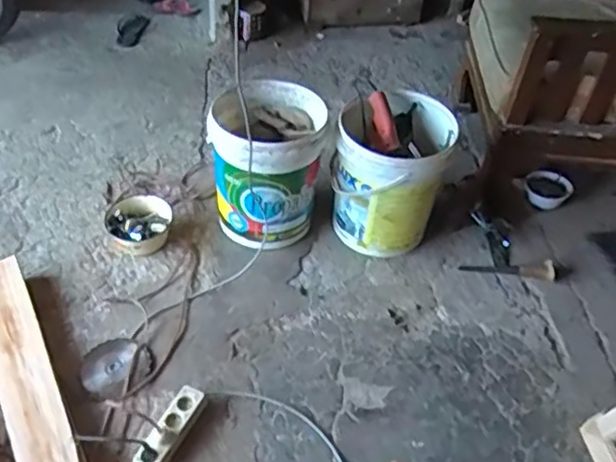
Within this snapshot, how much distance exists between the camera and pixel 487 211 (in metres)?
1.98

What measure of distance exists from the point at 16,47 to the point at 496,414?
2.21 m

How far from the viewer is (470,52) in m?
2.23

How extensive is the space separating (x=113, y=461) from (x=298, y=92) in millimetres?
1040

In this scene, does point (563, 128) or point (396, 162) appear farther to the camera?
point (563, 128)

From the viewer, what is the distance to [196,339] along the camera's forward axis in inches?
62.35

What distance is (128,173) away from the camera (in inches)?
78.96

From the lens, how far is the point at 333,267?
1.78 meters

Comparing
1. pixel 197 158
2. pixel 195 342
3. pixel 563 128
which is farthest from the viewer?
pixel 197 158

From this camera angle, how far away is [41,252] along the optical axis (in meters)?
1.75

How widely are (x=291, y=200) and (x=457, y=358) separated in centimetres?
58.0

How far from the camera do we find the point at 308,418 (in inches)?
57.02

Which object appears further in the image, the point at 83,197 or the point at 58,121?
the point at 58,121

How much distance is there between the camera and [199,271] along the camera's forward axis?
5.675 ft

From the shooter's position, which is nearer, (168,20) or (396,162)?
(396,162)

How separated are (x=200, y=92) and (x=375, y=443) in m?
1.47

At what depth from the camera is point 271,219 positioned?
1.72 metres

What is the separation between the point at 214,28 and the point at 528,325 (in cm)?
161.6

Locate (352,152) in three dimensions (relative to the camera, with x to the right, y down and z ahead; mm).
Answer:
(108, -194, 1591)

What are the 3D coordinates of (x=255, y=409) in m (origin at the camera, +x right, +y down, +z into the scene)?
(-0.119, 0.403, 1.440)

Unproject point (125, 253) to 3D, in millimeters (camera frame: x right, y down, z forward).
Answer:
(-503, 63, 1742)

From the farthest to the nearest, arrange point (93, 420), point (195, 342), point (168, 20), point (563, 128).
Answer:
point (168, 20) > point (563, 128) > point (195, 342) > point (93, 420)

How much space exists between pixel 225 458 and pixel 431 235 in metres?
0.92
